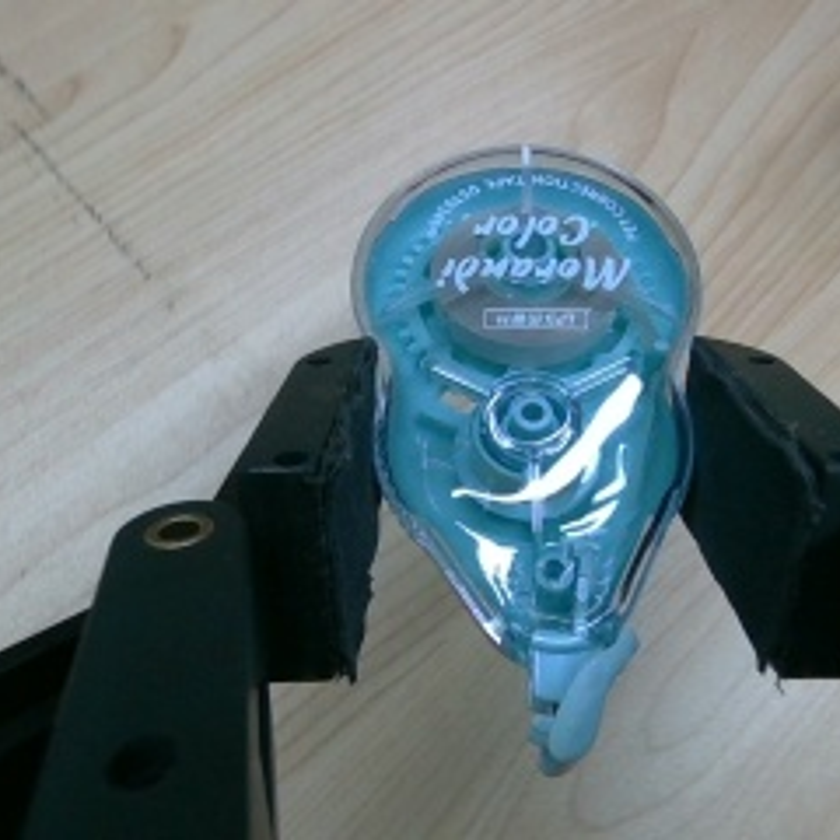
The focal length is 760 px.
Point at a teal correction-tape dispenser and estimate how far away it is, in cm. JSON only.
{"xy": [526, 292], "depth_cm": 9.5}
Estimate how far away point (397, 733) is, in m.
0.154
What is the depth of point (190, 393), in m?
0.177
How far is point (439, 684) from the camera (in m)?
0.158
